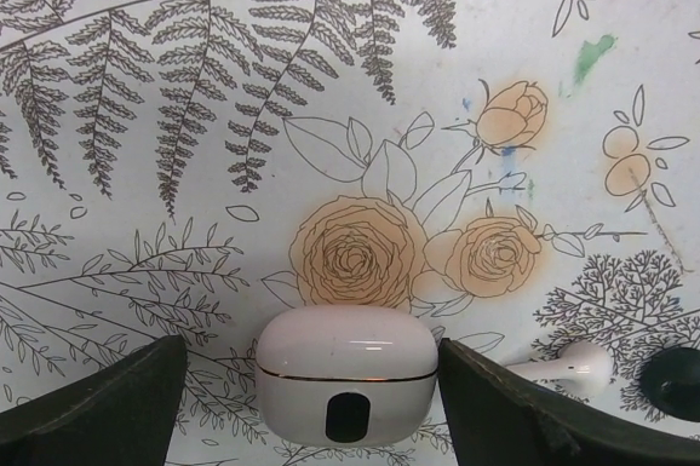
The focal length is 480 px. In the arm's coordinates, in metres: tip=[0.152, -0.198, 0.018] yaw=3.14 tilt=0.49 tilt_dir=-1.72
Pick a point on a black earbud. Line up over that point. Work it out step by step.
Black earbud: pixel (676, 384)
Spot straight below the gripper: (310, 351)
Gap right in the image ≈ 0.121 m
Gap up in the image ≈ -0.014 m
Image right, in the arm's axes = (cos(yaw), sin(yaw)) = (cos(3.14), sin(3.14)) = (-1.000, 0.002)
Image up, in the arm's axes = (-sin(yaw), cos(yaw)) = (-0.002, -1.000)
Move = gap right * image right + gap up * image up = 0.121 * (-1.000, 0.002) + (-0.014) * (-0.002, -1.000) = (-0.121, 0.014) m
Goal = tip + move = (0.152, -0.198) + (-0.121, 0.014) = (0.031, -0.184) m
Length of the move = sqrt((-0.121)^2 + 0.014^2) = 0.122 m
Lined up before the move (within 0.02 m)? 0.122 >= 0.02, so no
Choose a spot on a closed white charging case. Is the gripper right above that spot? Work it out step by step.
Closed white charging case: pixel (348, 373)
Spot straight below the gripper: (310, 351)
Gap right in the image ≈ 0.009 m
Gap up in the image ≈ 0.003 m
Image right, in the arm's axes = (cos(yaw), sin(yaw)) = (cos(3.14), sin(3.14)) = (-1.000, 0.002)
Image up, in the arm's axes = (-sin(yaw), cos(yaw)) = (-0.002, -1.000)
Move = gap right * image right + gap up * image up = 0.009 * (-1.000, 0.002) + 0.003 * (-0.002, -1.000) = (-0.009, -0.003) m
Goal = tip + move = (0.152, -0.198) + (-0.009, -0.003) = (0.143, -0.201) m
Length of the move = sqrt((-0.009)^2 + (-0.003)^2) = 0.009 m
Lined up (within 0.02 m)? 0.009 < 0.02, so yes
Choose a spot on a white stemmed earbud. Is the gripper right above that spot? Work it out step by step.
White stemmed earbud: pixel (573, 363)
Spot straight below the gripper: (310, 351)
Gap right in the image ≈ 0.080 m
Gap up in the image ≈ -0.002 m
Image right, in the arm's axes = (cos(yaw), sin(yaw)) = (cos(3.14), sin(3.14)) = (-1.000, 0.002)
Image up, in the arm's axes = (-sin(yaw), cos(yaw)) = (-0.002, -1.000)
Move = gap right * image right + gap up * image up = 0.080 * (-1.000, 0.002) + (-0.002) * (-0.002, -1.000) = (-0.080, 0.002) m
Goal = tip + move = (0.152, -0.198) + (-0.080, 0.002) = (0.072, -0.196) m
Length of the move = sqrt((-0.080)^2 + 0.002^2) = 0.080 m
Lined up (within 0.02 m)? 0.080 >= 0.02, so no
